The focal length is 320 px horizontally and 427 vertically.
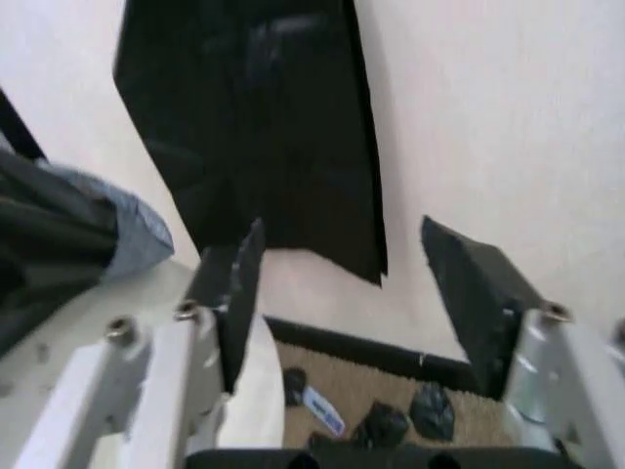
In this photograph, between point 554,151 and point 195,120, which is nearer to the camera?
point 554,151

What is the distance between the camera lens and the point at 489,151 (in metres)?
0.303

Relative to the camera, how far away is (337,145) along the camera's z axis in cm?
32.6

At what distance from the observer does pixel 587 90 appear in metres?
0.249

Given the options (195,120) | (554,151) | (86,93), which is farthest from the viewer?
(86,93)

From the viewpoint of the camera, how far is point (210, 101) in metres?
0.365

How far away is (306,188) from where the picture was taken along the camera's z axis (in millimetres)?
375

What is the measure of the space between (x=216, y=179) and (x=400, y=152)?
24.0 centimetres

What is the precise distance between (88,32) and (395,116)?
44.1cm

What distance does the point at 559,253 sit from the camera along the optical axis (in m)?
0.325

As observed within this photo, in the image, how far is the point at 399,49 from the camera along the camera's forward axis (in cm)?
29.1

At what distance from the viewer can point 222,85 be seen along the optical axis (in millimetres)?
350

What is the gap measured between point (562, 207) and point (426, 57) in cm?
17.2

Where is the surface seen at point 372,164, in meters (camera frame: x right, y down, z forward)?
(0.065, -0.055, 0.320)

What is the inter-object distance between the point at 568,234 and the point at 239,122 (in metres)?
0.358

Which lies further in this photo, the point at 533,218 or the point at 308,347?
the point at 308,347

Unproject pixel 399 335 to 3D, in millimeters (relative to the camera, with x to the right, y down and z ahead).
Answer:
(146, 117, 503)

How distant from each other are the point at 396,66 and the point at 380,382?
40.2 centimetres

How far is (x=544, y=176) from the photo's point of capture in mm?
294

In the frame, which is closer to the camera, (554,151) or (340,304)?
(554,151)

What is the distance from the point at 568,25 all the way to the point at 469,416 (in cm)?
40.5

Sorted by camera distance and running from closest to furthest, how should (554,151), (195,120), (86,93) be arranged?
(554,151) < (195,120) < (86,93)

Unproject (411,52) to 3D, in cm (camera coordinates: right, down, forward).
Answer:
(9.5, -12.7, 28.8)
